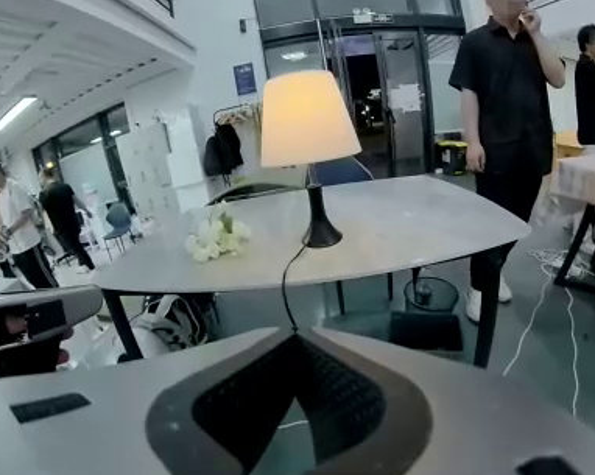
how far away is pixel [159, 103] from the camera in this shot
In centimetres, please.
306.9 centimetres or so.
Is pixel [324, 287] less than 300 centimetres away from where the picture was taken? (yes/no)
yes
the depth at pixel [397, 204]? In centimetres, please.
Pixel [397, 204] sits about 68.7 centimetres away.
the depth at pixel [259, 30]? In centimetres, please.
It's about 277.2 centimetres away.
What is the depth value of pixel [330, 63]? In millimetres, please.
I'd say 2998 millimetres.
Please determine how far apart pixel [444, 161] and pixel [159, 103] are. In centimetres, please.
roughly 480.0 centimetres
